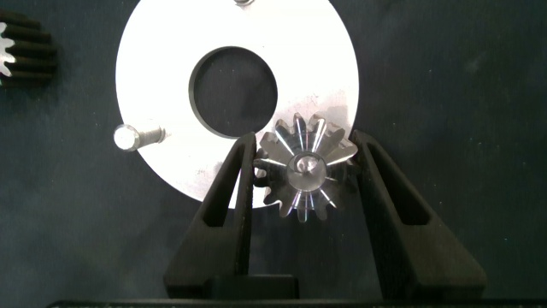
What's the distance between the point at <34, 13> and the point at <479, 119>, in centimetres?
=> 26 centimeters
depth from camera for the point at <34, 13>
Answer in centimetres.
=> 16 centimeters
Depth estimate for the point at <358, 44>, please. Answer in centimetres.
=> 15 centimeters
